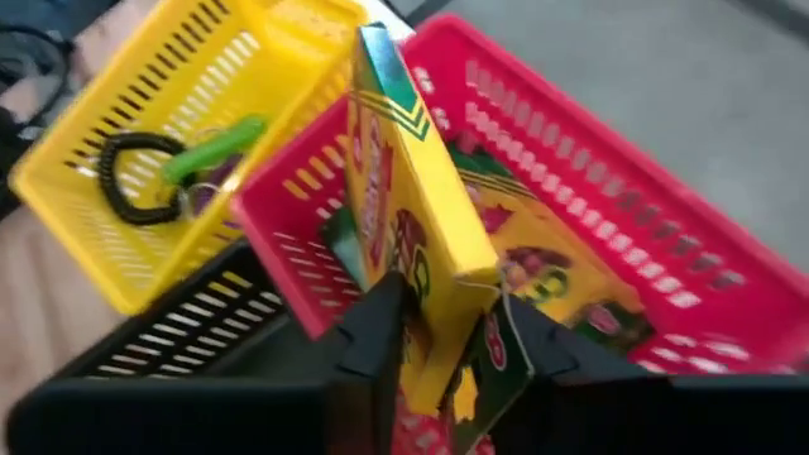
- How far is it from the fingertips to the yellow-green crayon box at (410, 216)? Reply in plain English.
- The yellow-green crayon box at (410, 216) is 2.9cm away.
